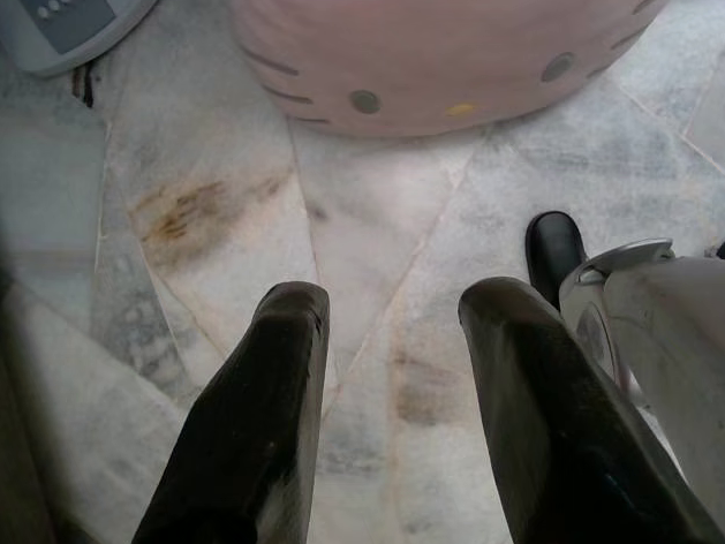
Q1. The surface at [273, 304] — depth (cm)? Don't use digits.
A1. eight centimetres

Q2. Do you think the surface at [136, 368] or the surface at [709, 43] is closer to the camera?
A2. the surface at [709, 43]

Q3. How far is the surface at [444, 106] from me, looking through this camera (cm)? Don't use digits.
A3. forty-nine centimetres

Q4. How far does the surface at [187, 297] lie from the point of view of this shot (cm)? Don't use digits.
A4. sixty-seven centimetres

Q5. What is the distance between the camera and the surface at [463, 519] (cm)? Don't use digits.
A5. sixty-five centimetres

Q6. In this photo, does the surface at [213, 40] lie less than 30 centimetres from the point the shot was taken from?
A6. no

